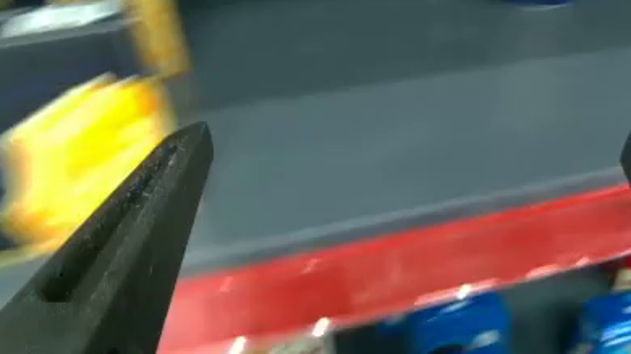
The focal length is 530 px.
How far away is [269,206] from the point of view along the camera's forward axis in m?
0.271

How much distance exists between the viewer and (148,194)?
10.2 centimetres

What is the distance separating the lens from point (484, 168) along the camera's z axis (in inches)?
10.72

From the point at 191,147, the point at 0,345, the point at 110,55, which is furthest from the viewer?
the point at 110,55

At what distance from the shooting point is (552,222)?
0.252m

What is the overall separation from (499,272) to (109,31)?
0.204 meters

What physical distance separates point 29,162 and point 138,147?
0.141 feet

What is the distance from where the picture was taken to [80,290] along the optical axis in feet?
0.273

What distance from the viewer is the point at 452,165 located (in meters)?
0.276

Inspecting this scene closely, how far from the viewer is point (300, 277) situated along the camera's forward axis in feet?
0.829

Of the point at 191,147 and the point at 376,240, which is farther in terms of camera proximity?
the point at 376,240

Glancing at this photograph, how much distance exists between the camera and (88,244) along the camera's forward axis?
90mm

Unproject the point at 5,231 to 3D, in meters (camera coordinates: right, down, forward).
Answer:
(-0.139, 0.025, 0.255)

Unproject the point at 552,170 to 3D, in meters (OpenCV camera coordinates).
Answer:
(0.126, -0.003, 0.268)

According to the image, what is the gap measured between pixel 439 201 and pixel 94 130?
160mm

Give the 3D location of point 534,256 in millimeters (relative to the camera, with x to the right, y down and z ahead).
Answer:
(111, 40, 257)

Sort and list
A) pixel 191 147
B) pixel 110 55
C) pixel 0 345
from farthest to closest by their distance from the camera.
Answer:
pixel 110 55 → pixel 191 147 → pixel 0 345

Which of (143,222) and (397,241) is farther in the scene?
(397,241)

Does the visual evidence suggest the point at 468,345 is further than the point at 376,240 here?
Yes

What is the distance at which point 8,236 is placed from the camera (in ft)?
0.844

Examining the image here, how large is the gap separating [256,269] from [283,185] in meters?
0.048

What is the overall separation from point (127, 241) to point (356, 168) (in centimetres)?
19.9

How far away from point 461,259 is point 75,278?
203mm
